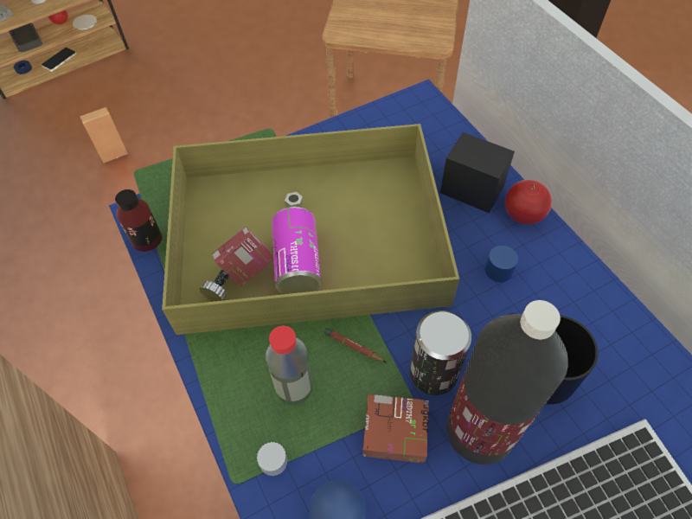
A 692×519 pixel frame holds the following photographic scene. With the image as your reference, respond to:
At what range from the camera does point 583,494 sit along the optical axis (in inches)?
27.94

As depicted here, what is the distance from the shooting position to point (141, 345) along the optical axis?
1.882 m

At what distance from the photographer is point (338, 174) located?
1.013m

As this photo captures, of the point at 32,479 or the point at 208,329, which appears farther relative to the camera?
the point at 32,479

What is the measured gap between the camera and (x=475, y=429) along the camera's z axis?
66.4 cm

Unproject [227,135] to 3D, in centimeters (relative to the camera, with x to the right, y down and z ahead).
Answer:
(-47.6, -49.7, 239.0)

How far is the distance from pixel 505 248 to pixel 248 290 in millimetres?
386

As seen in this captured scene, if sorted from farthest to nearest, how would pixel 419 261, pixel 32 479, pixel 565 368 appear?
pixel 32 479, pixel 419 261, pixel 565 368

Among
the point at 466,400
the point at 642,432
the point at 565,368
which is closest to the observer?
the point at 565,368

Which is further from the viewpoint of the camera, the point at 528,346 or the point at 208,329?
the point at 208,329

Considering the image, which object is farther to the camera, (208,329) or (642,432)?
(208,329)

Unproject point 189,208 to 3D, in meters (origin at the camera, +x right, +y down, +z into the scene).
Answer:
(-0.257, -0.083, 0.977)

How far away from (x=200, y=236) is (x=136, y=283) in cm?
117.3

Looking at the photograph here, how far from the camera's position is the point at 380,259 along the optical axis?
0.915 meters

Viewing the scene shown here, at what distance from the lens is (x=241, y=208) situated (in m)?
0.976

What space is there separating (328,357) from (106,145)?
1.775 m

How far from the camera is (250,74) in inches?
102.04

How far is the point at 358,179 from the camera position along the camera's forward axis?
3.298 feet

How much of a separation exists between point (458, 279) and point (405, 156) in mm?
304

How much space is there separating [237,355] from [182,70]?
2.102 meters

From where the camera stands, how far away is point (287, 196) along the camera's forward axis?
97.0 centimetres

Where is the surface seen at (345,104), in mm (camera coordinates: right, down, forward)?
(-2, -645, 2478)

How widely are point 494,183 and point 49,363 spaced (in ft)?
5.080
